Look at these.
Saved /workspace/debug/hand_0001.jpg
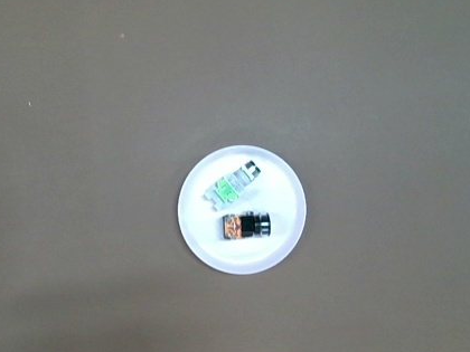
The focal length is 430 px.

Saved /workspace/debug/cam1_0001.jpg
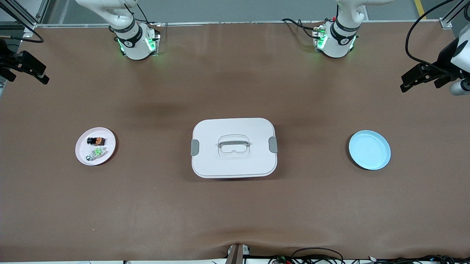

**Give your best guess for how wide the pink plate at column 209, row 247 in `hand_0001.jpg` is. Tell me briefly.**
Around 186 millimeters across.

